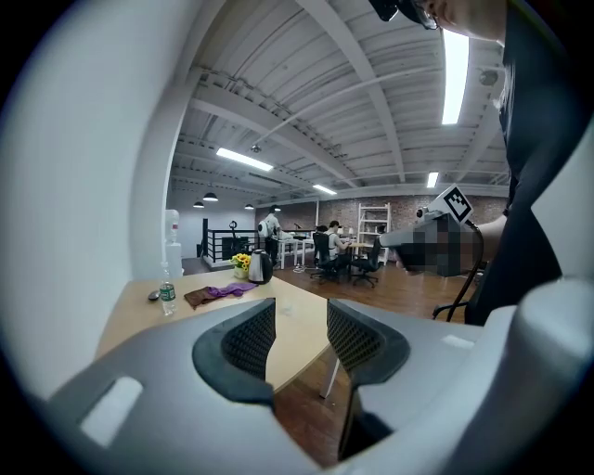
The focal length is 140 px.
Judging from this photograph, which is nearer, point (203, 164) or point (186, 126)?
point (186, 126)

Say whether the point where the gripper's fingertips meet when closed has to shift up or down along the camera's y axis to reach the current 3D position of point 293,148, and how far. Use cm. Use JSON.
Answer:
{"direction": "up", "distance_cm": 166.5}

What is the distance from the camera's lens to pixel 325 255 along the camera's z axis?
281.3cm

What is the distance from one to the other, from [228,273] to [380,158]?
12.708ft

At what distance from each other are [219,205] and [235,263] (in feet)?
17.856

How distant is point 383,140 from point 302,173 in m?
2.735

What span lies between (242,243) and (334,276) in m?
2.245

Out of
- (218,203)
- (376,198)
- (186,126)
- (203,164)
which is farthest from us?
(218,203)

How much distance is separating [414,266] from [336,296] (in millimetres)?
2289

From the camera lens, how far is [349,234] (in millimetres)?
4932

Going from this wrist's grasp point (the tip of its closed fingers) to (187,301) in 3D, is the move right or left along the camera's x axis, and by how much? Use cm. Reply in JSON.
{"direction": "left", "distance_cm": 56.2}

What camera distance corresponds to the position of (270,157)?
341.0 cm

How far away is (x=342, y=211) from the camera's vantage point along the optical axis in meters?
5.386

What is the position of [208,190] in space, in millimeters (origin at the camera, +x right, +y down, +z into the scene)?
(-3731, -1775, 5072)

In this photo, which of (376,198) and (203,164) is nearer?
(203,164)

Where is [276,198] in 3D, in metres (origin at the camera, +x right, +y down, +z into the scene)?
(-0.993, -1.563, 6.006)

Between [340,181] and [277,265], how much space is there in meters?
3.600

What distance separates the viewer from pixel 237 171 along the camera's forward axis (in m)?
4.328

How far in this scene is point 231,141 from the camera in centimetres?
257.5

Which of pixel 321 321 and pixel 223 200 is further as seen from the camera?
pixel 223 200

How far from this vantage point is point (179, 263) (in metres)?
1.532

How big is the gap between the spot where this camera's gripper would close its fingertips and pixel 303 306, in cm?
62.7

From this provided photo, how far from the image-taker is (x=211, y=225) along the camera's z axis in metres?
5.170

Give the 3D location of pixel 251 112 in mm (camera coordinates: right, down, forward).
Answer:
(-671, -1741, 1586)

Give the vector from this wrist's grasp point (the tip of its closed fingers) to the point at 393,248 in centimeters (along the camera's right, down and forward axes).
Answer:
(15.5, -2.8, 10.5)

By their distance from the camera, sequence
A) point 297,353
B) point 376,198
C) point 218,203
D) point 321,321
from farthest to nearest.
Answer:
point 218,203 → point 376,198 → point 321,321 → point 297,353

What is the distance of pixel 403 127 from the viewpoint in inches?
67.92
